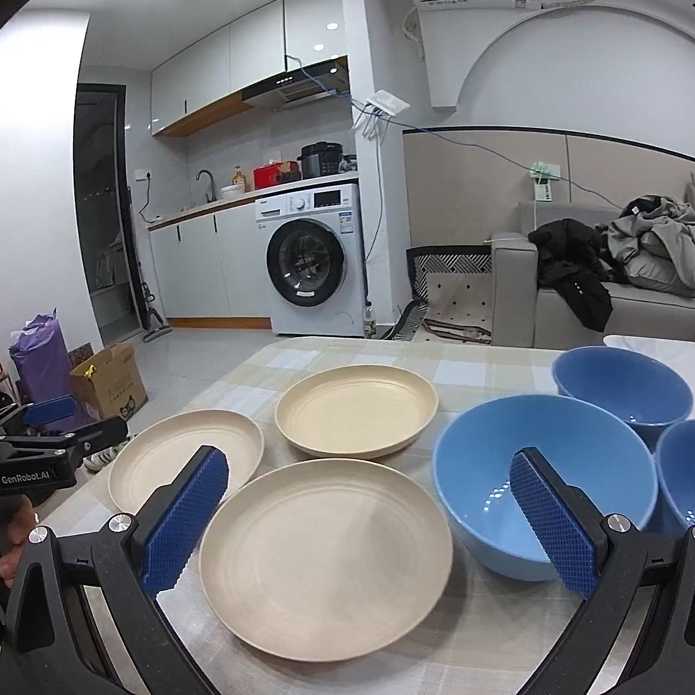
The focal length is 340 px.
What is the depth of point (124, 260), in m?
2.673
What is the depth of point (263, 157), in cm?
237.8
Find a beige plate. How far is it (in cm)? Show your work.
Location: (360, 411)
Endpoints: (275, 412), (435, 412)
Size in pixels = 435 − 275 = 160 px
Real size ≈ 21.8 cm
Depth = focal length × real size ÷ size in pixels = 340 × 21.8 ÷ 160 = 46.3 cm
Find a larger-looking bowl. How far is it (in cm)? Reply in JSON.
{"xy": [593, 448], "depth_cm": 25.2}
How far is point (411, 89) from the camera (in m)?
1.837
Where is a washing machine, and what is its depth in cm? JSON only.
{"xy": [311, 231], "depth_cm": 187.4}
